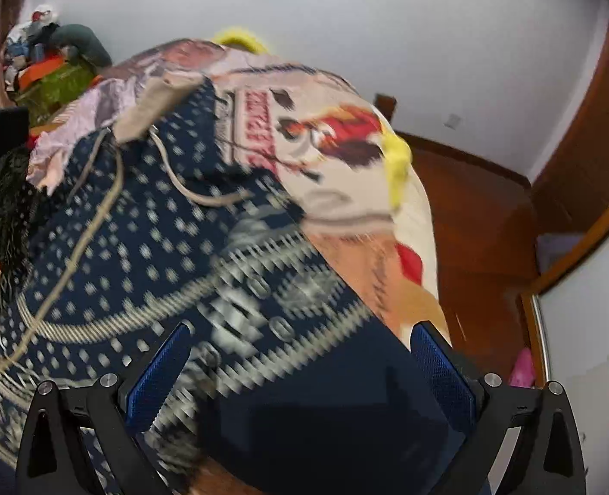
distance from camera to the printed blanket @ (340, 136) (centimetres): 35.5
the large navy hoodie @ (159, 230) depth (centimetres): 23.2
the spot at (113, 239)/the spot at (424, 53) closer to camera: spot at (113, 239)
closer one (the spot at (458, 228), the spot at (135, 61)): spot at (135, 61)
